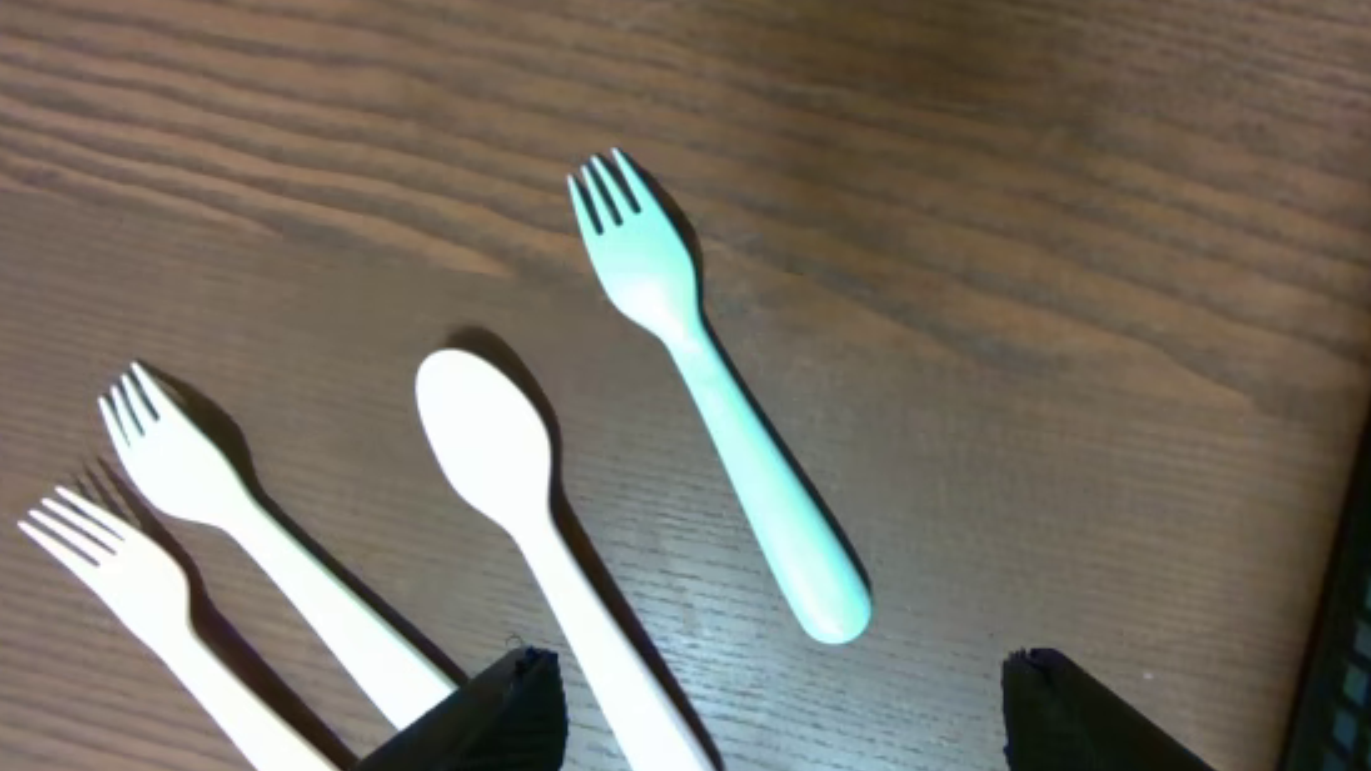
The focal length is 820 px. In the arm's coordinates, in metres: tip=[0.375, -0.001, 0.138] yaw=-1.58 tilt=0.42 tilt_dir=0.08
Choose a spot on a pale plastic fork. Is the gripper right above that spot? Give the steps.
Pale plastic fork: pixel (98, 544)
Spot straight below the gripper: (784, 501)
Offset right in the picture ~ -0.214 m
Offset up in the picture ~ -0.019 m
Picture right, in the arm's axes = (cos(yaw), sin(yaw)) = (cos(-1.58), sin(-1.58)) = (-0.009, -1.000)
Picture up, in the arm's axes = (-sin(yaw), cos(yaw)) = (1.000, -0.009)
Move = offset right * picture right + offset up * picture up = -0.214 * (-0.009, -1.000) + (-0.019) * (1.000, -0.009) = (-0.017, 0.214) m
New position = tip + move = (0.375, -0.001) + (-0.017, 0.214) = (0.358, 0.213) m
Distance to move = sqrt((-0.017)**2 + 0.214**2) = 0.215 m
Lined up (within 0.02 m)? 0.215 >= 0.02, so no
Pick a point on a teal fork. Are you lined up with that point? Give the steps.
Teal fork: pixel (639, 251)
Spot straight below the gripper: (784, 501)
Offset right in the picture ~ -0.043 m
Offset up in the picture ~ 0.071 m
Picture right, in the arm's axes = (cos(yaw), sin(yaw)) = (cos(-1.58), sin(-1.58)) = (-0.009, -1.000)
Picture up, in the arm's axes = (-sin(yaw), cos(yaw)) = (1.000, -0.009)
Move = offset right * picture right + offset up * picture up = -0.043 * (-0.009, -1.000) + 0.071 * (1.000, -0.009) = (0.071, 0.042) m
New position = tip + move = (0.375, -0.001) + (0.071, 0.042) = (0.446, 0.041) m
Distance to move = sqrt(0.071**2 + 0.042**2) = 0.082 m
Lined up (within 0.02 m)? 0.082 >= 0.02, so no
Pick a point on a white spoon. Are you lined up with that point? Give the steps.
White spoon: pixel (476, 411)
Spot straight below the gripper: (784, 501)
Offset right in the picture ~ -0.090 m
Offset up in the picture ~ 0.024 m
Picture right, in the arm's axes = (cos(yaw), sin(yaw)) = (cos(-1.58), sin(-1.58)) = (-0.009, -1.000)
Picture up, in the arm's axes = (-sin(yaw), cos(yaw)) = (1.000, -0.009)
Move = offset right * picture right + offset up * picture up = -0.090 * (-0.009, -1.000) + 0.024 * (1.000, -0.009) = (0.025, 0.090) m
New position = tip + move = (0.375, -0.001) + (0.025, 0.090) = (0.400, 0.089) m
Distance to move = sqrt(0.025**2 + 0.090**2) = 0.093 m
Lined up (within 0.02 m)? 0.093 >= 0.02, so no
